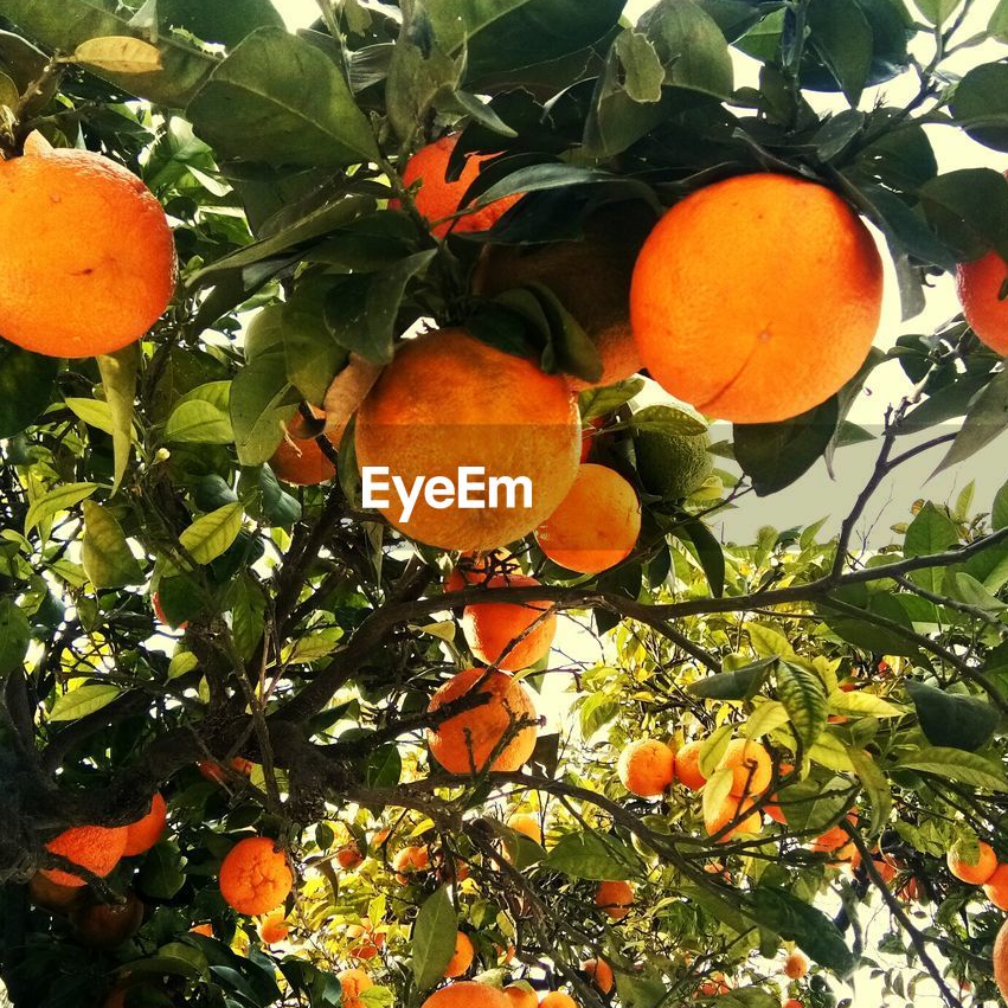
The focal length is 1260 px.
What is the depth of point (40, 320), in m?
0.418
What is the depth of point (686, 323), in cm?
35.9
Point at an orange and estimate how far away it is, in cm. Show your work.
Pixel: (757, 296)
Endpoints: (650, 374), (862, 223)
Size in the image = √((862 - 650)² + (374 - 223)²) = 260 px
Physical size ≈ 7.4 cm
Depth = focal length · physical size / size in the image = 1260 · 7.4 / 260 = 35.9 cm
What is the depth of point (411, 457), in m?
0.401
